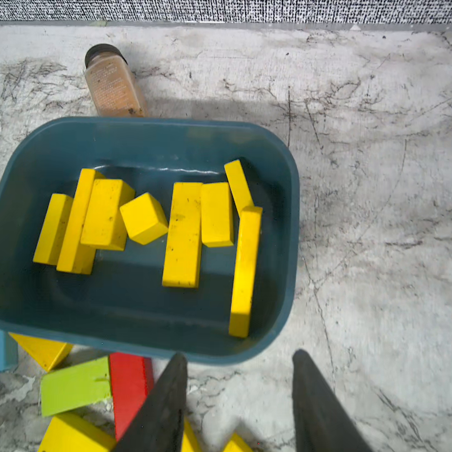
Suppose the picture is shown in a mirror. Does the yellow block at (104, 234) then appear on the left?
no

In the camera image, if the gripper moves a little to the right, is it moving toward or away from the yellow block at (104, 234)?
away from

Cropping slivers off the image's lower edge, which object is lost sooner, the yellow block at (104, 234) or the lime-green block at (79, 385)?
the lime-green block

To come at the lime-green block at (79, 385) from its side facing away from the gripper, should you approach it from its left or right, in the camera's view?
left

